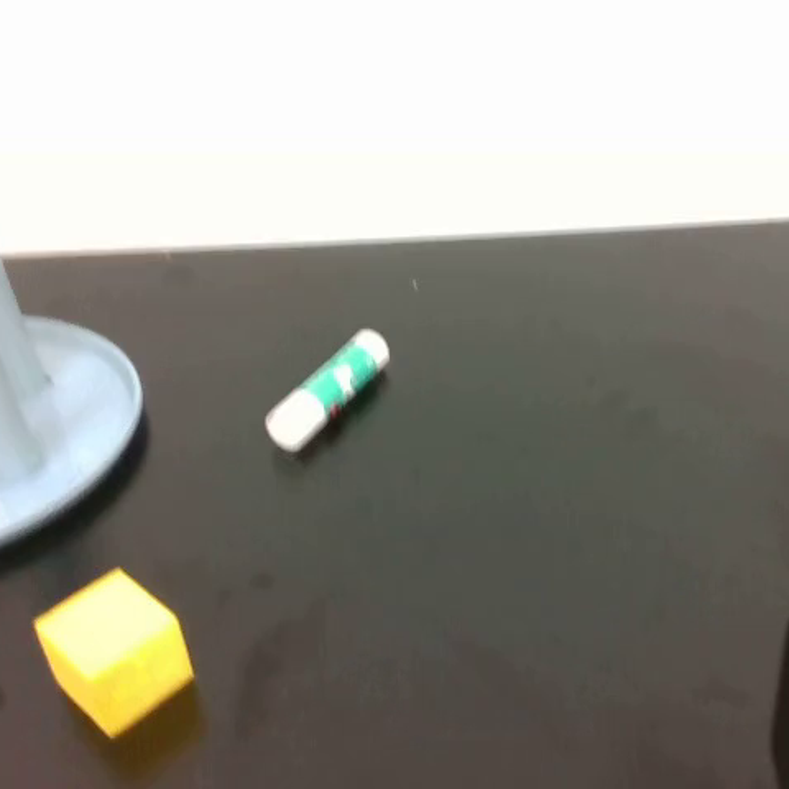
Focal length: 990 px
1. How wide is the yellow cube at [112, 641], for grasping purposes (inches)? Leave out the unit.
1.9
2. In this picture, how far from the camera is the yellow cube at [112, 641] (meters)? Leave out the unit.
0.338
